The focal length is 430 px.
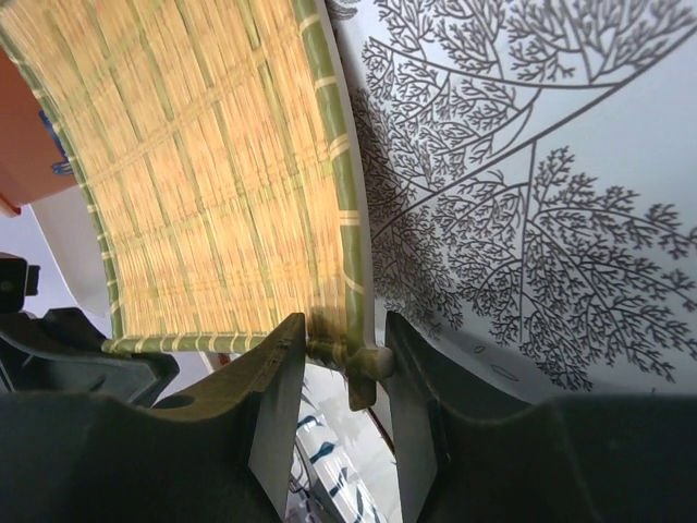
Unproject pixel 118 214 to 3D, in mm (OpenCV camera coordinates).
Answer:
(-131, -30, 241)

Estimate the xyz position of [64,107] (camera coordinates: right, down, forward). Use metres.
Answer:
(-0.156, -0.087, 0.232)

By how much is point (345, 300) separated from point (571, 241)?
6.5 cm

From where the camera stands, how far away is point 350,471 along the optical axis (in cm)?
29.5

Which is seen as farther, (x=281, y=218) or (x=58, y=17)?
(x=58, y=17)

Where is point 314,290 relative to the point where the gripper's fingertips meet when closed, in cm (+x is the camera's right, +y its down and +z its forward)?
(-1.1, -1.0, 0.5)

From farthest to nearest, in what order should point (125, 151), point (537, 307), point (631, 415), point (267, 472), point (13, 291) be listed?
point (13, 291) → point (125, 151) → point (537, 307) → point (267, 472) → point (631, 415)

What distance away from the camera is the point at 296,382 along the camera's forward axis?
121 millimetres

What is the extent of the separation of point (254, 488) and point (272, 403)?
0.057ft

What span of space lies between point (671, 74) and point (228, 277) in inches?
6.67

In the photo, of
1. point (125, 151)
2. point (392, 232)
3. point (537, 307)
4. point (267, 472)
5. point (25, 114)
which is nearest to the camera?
point (267, 472)

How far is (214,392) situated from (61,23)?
0.219 meters

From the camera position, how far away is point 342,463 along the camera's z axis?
1.008 feet

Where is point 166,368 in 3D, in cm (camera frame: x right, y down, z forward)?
(-10.7, 6.0, 25.0)

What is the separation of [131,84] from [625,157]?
0.200m

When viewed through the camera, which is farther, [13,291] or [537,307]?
[13,291]

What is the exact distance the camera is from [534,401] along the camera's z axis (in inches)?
4.53

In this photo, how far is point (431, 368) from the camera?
9.3cm

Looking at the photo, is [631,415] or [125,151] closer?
[631,415]

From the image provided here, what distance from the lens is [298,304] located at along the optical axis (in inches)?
6.46

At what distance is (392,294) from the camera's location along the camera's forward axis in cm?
15.9

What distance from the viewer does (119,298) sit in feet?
0.864

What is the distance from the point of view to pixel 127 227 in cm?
23.9

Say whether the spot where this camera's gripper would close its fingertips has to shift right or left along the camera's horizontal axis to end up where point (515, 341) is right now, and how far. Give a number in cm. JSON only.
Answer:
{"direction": "right", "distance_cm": 4.5}

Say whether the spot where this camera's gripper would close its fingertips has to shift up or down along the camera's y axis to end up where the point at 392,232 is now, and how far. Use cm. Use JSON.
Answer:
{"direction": "up", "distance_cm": 3.0}

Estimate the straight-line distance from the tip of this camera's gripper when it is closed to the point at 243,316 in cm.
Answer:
6.4

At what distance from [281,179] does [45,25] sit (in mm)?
164
